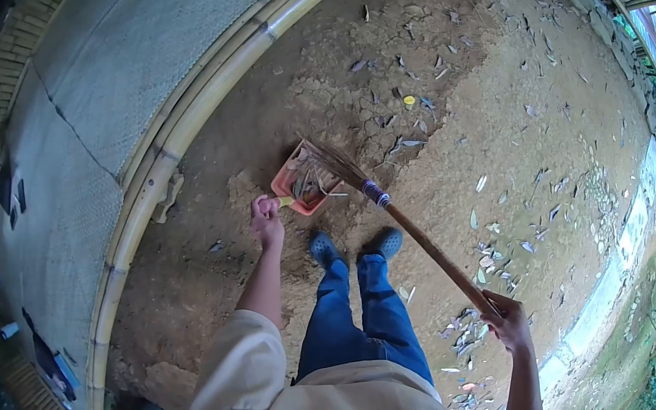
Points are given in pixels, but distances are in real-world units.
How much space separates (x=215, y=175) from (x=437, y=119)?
3.796 ft

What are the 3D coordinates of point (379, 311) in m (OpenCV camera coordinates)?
(0.159, 0.335, 0.788)

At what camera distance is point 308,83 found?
1.234 meters

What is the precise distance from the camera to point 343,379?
0.416m

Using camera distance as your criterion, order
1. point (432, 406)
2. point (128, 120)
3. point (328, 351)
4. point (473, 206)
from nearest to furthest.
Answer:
point (432, 406)
point (328, 351)
point (128, 120)
point (473, 206)

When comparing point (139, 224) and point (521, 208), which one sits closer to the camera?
point (139, 224)

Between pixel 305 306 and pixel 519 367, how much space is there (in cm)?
112.2

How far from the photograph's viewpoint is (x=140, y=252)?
1.248m

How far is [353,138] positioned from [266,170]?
0.454 metres

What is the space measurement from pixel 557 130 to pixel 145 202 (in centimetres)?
224.4

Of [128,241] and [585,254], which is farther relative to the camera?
[585,254]

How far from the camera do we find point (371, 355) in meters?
0.498

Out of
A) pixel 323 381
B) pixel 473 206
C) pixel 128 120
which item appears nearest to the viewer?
pixel 323 381

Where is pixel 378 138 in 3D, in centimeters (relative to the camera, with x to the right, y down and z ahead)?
(24.3, -32.5, 126.9)

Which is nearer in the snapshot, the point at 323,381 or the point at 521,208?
the point at 323,381

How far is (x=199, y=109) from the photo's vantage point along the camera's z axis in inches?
26.02

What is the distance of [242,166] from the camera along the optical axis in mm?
1275

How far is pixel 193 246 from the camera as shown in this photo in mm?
1292

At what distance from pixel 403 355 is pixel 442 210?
0.928 meters

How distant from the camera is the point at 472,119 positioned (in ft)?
4.081

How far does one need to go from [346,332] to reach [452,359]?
1.287 meters

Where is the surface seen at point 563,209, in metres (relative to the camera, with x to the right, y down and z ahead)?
(1.598, 0.006, 1.312)

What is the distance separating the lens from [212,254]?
1.326 m
